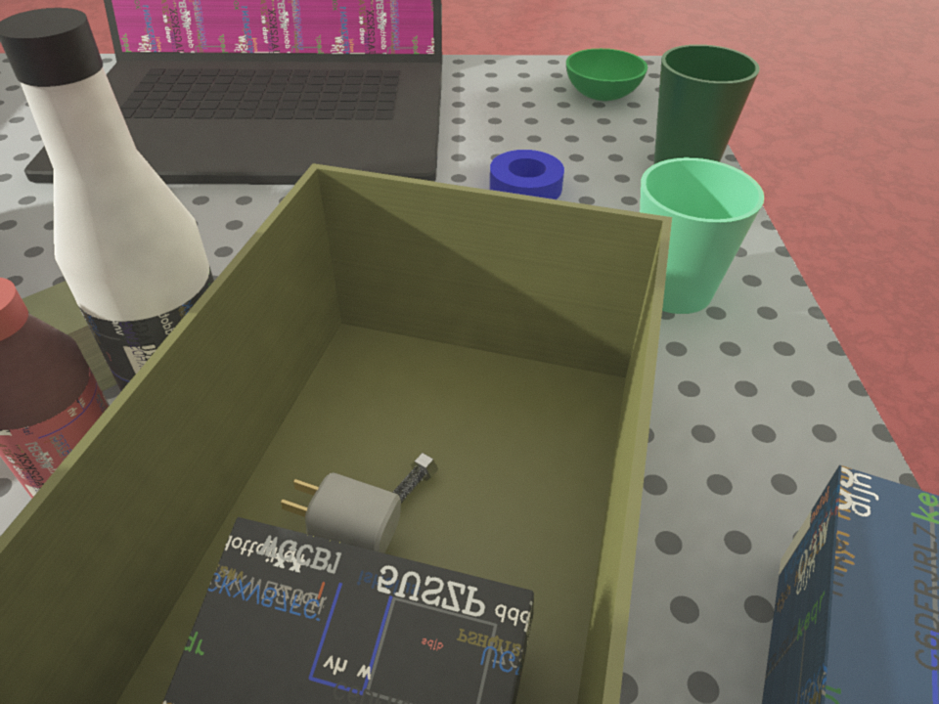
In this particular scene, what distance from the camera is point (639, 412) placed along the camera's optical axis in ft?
0.887

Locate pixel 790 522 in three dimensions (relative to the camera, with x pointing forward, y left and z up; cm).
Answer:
(37.4, -17.0, -9.0)

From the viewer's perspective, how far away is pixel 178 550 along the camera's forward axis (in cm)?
33.0

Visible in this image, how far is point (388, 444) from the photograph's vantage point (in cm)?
40.6

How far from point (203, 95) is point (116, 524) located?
1.793 ft

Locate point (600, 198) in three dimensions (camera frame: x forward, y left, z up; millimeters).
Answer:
(599, -110, 130)

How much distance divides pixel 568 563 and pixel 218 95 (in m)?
0.585

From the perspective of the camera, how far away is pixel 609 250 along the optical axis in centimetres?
38.4

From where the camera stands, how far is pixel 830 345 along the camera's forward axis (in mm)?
472

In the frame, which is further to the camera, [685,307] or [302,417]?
[685,307]

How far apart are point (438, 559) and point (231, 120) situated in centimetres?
49.6

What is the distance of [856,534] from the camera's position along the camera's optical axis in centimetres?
27.8

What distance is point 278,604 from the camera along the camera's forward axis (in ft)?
0.848

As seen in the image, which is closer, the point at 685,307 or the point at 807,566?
the point at 807,566

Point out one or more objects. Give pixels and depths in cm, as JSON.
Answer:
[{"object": "charger", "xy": [348, 511], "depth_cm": 32.9}]

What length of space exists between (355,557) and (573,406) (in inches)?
7.85

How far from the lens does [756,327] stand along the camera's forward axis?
0.484 m
